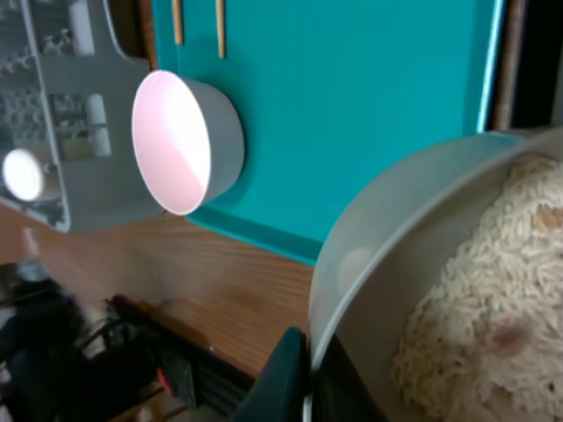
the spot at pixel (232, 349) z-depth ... 42.5 centimeters.
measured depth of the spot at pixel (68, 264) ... 75.4 centimeters.
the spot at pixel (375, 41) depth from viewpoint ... 22.8 centimeters.
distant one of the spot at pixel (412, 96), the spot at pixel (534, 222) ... The spot at pixel (412, 96).
